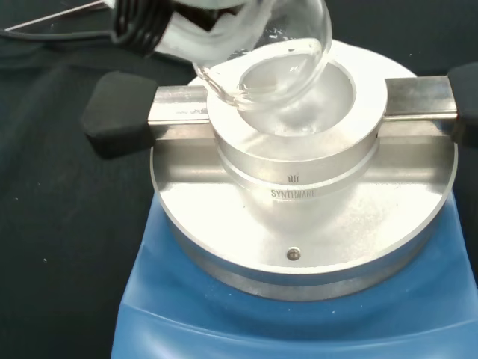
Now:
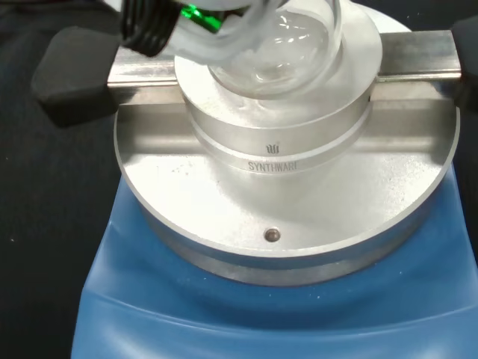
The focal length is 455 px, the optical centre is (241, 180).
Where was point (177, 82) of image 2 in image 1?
[209, 121]
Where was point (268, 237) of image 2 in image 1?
[289, 256]
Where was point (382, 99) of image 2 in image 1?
[388, 135]
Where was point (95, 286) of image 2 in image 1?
[131, 300]
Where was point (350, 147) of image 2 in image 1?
[361, 177]
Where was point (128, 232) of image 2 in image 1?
[160, 252]
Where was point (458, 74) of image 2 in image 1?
[455, 114]
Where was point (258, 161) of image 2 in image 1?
[279, 189]
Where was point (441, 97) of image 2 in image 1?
[440, 134]
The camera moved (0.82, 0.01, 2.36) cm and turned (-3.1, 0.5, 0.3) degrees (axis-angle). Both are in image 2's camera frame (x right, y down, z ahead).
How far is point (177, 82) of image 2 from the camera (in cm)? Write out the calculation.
In image 1: (209, 121)
Lens distortion: small
With the camera's turn undone = (209, 121) rotated by (3.1, -0.5, -0.3) degrees = (204, 96)
Shift in x = 204 - 177 = 27 px
Pixels from centre = 204 - 241 = -37 px
Depth = (focal length × move right - pixels from centre × move ahead) / shift = (455 × 0.82 - (-37) × 2.36) / 27 = (373.1 - (-87.32)) / 27 = 460.42 / 27 = 17.1 cm
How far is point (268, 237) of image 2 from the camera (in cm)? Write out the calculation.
In image 1: (289, 256)
Lens distortion: small
With the camera's turn undone = (289, 256) rotated by (3.1, -0.5, -0.3) degrees = (285, 231)
Shift in x = 285 - 268 = 17 px
Pixels from centre = 285 - 241 = 44 px
Depth = (focal length × move right - pixels from centre × move ahead) / shift = (455 × 0.82 - 44 × 2.36) / 17 = (373.1 - 103.84) / 17 = 269.26 / 17 = 15.8 cm
